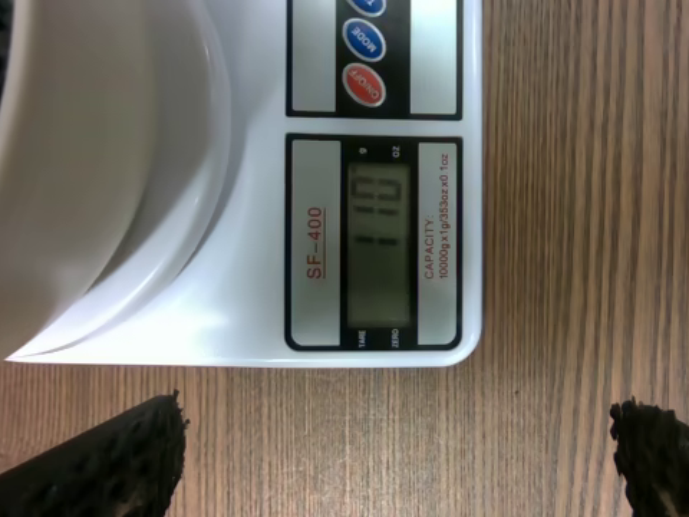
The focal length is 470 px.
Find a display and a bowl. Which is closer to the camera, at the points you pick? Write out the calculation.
Display: pixel (376, 180), depth ≈ 14.7 cm
Bowl: pixel (55, 200), depth ≈ 7.9 cm
Compare the depths: 7.9 < 14.7
Answer: bowl
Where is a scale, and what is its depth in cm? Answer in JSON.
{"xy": [297, 260], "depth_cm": 14.6}
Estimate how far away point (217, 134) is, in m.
0.137
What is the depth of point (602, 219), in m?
0.162
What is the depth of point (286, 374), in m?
0.167
